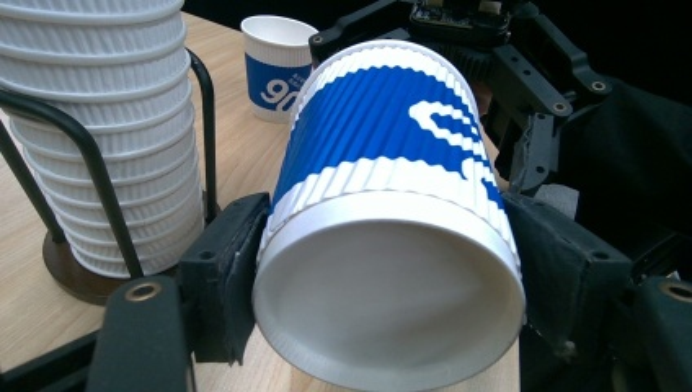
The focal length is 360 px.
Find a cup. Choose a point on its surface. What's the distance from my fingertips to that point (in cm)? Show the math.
Where the fingertips would meet: pixel (376, 219), depth ≈ 11.4 cm
Cup: pixel (387, 291), depth ≈ 7.3 cm
Forward = object depth - fingertip depth = 7.3 - 11.4 = -4.1 cm
Right of the fingertips ≈ -0.1 cm
Down from the fingertips ≈ 1.2 cm
Straight-line distance = √(forward² + right² + down²) = √((-4.1)² + (-0.1)² + 1.2²) = 4.3 cm
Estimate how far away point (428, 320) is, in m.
0.076
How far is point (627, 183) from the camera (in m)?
0.297
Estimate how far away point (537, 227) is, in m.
0.079
